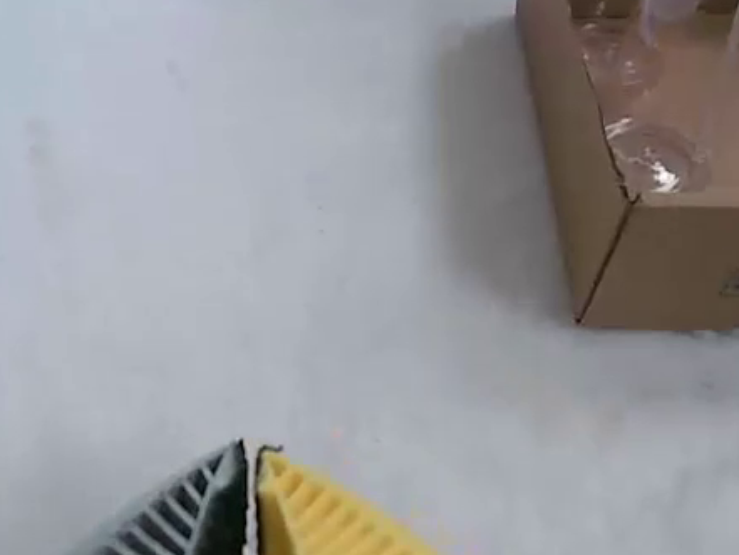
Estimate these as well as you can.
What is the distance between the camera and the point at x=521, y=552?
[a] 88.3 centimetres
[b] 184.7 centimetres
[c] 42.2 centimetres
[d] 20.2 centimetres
d
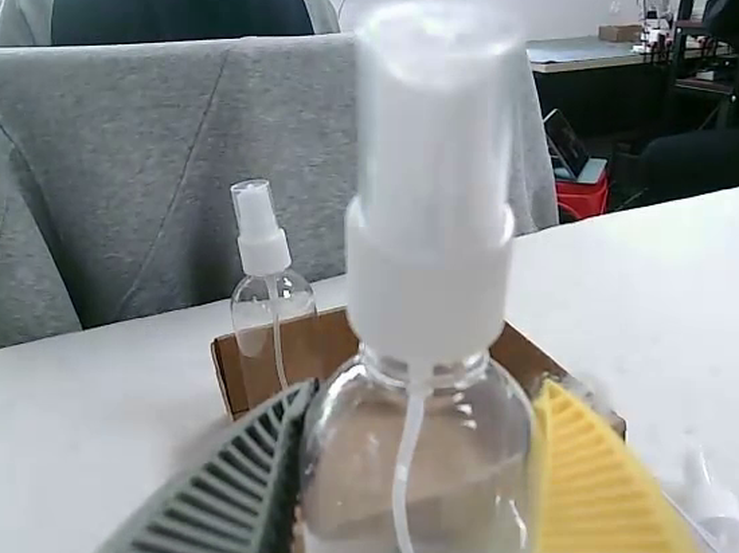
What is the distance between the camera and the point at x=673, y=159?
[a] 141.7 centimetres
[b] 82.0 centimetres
a
